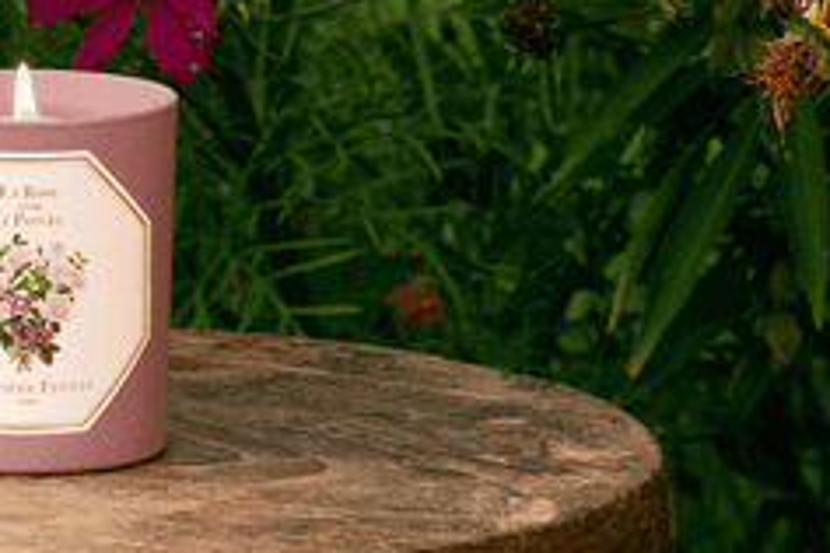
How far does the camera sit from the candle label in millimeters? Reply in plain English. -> I'd estimate 870 mm.
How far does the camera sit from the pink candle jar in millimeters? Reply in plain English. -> I'd estimate 871 mm.
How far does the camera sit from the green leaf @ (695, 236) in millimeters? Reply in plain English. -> I'd estimate 1047 mm.
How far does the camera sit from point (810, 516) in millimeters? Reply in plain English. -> I'd estimate 1189 mm.
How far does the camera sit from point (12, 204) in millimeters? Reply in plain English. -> I'd estimate 869 mm.
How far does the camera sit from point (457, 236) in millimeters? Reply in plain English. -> I'd estimate 1231 mm.
